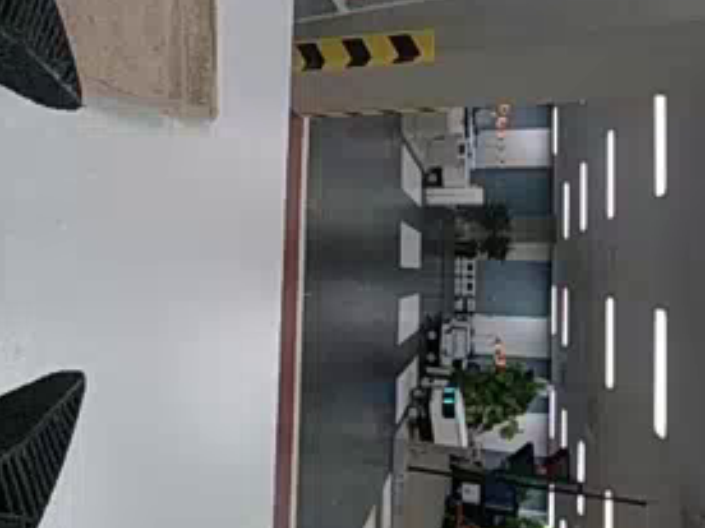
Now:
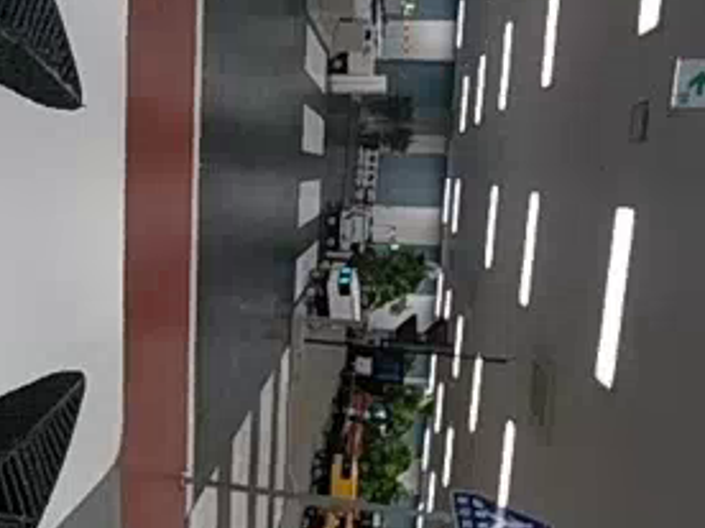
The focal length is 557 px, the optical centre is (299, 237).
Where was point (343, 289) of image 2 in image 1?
[447, 411]
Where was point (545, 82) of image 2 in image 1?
[659, 191]
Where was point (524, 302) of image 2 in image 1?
[661, 432]
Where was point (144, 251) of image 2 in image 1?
hidden
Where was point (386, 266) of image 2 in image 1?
[492, 382]
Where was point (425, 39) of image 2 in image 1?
[520, 147]
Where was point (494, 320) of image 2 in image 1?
[624, 450]
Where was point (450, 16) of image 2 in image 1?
[544, 124]
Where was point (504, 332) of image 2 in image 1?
[639, 467]
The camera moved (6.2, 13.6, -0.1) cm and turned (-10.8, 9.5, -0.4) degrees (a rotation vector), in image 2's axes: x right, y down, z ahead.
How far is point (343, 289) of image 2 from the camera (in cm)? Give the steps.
Same point in image 1: (447, 411)
Lens distortion: small
With the camera's turn undone = (447, 411) rotated by (10.8, -9.5, 0.4) degrees = (347, 298)
Shift in y = 298 - 289 = 9 px, too small to triangulate
Depth by eye ≈ 770.1 cm
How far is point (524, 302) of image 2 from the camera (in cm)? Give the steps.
Same point in image 1: (661, 432)
Lens distortion: small
With the camera's turn undone = (661, 432) rotated by (10.8, -9.5, 0.4) degrees = (528, 311)
Shift in y = 311 - 302 = 9 px, too small to triangulate
Depth by eye ≈ 636.6 cm
